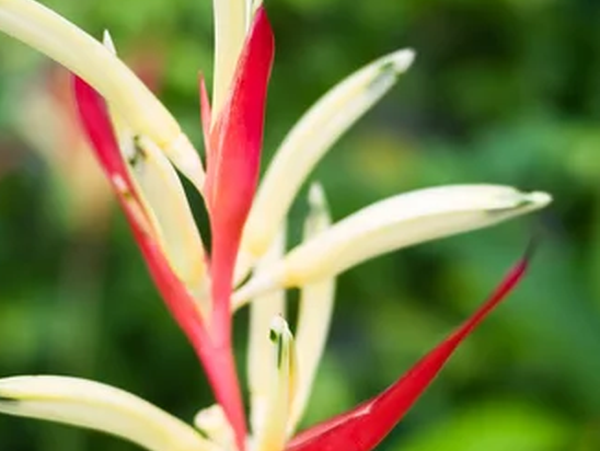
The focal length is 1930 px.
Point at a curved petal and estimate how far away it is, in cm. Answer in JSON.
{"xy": [394, 232], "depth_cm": 25.9}
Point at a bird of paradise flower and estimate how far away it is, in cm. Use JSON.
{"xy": [230, 277], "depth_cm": 26.0}
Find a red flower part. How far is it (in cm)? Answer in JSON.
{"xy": [159, 260], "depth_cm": 25.9}
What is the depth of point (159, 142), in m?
0.26
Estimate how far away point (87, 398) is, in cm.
25.8
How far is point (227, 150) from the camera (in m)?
0.25
